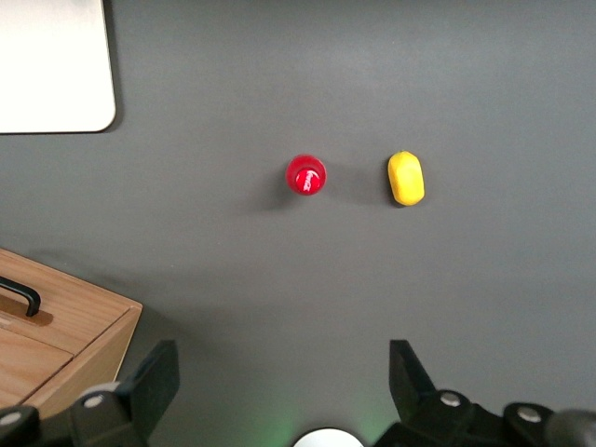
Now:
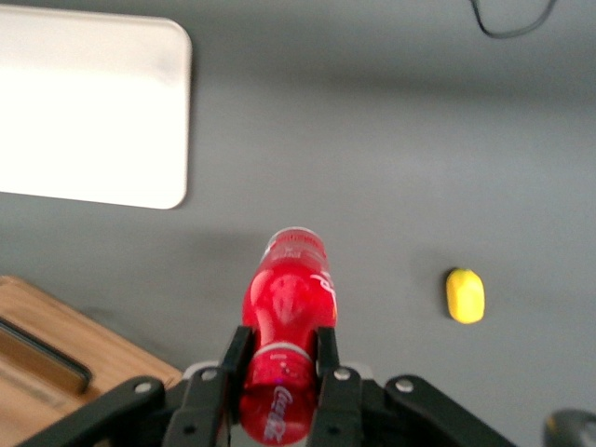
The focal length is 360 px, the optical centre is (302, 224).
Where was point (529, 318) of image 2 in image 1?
[471, 195]
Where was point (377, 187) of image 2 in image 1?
[307, 82]
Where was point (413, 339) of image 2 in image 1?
[364, 232]
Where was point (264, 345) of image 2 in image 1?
moved
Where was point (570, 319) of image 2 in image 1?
[508, 191]
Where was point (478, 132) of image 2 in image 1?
[395, 16]
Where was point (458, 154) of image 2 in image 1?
[380, 39]
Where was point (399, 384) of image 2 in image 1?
on the gripper
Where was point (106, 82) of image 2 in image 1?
out of view
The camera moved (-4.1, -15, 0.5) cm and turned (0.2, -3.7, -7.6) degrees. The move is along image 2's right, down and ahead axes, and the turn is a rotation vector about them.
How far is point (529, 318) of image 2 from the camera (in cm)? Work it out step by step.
In image 1: (471, 195)
Lens distortion: small
Without the rotation = (471, 195) rotated by (-0.2, 3.7, 7.6) degrees = (503, 220)
Parallax in y = 220 - 318 = -98 px
Pixels from centre = 220 - 224 = -4 px
Depth = (focal length * move down - pixels from centre * move ahead) / parallax = (360 * (-15) - (-4) * 0.5) / (-98) = (-5400 - (-2)) / (-98) = -5398 / (-98) = 55.1 cm
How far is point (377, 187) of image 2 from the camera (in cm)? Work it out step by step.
In image 1: (307, 82)
Lens distortion: small
Without the rotation = (307, 82) rotated by (-0.2, 3.7, 7.6) degrees = (349, 86)
Parallax in y = 86 - 187 = -101 px
Pixels from centre = 86 - 224 = -138 px
Depth = (focal length * move down - pixels from centre * move ahead) / parallax = (360 * (-15) - (-138) * 0.5) / (-101) = (-5400 - (-69)) / (-101) = -5331 / (-101) = 52.8 cm
